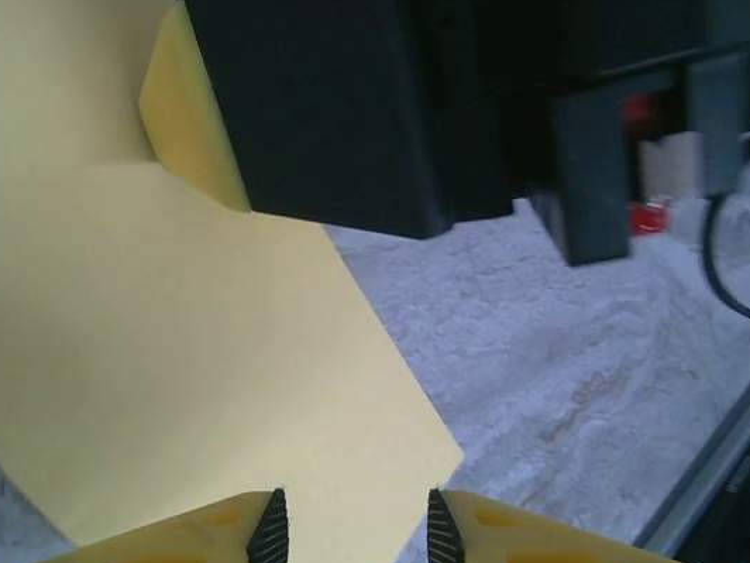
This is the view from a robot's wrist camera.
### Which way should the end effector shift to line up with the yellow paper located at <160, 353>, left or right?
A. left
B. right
A.

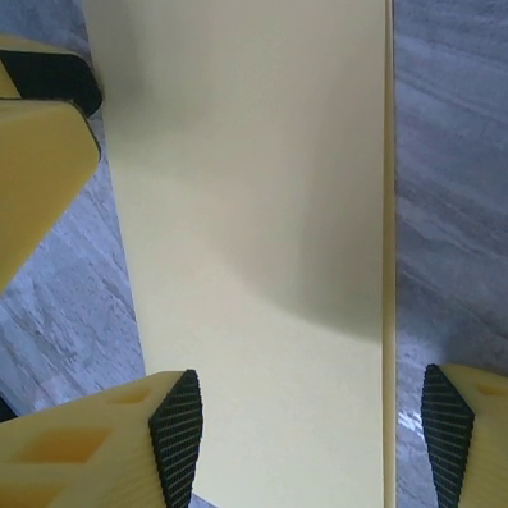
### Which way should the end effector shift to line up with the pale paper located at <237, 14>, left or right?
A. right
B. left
B.

